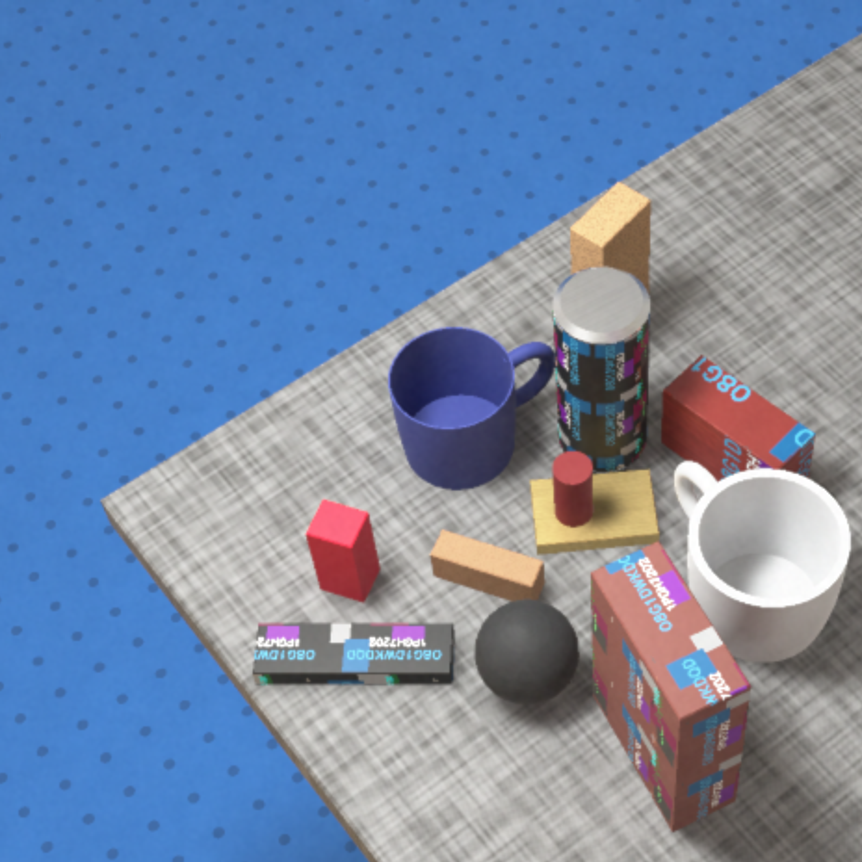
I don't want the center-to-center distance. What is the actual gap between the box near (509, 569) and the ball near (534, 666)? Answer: 1.4 cm.
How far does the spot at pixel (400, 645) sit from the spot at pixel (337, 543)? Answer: 6.8 cm.
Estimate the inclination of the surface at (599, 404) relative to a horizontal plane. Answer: 90°.
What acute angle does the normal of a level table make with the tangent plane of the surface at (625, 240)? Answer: 1°.
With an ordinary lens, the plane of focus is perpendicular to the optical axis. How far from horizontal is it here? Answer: 35°.
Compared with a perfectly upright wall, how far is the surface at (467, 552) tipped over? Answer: 89°.
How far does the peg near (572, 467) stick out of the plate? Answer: 4.5 cm.
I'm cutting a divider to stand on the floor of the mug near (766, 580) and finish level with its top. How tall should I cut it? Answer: 7.2 cm.
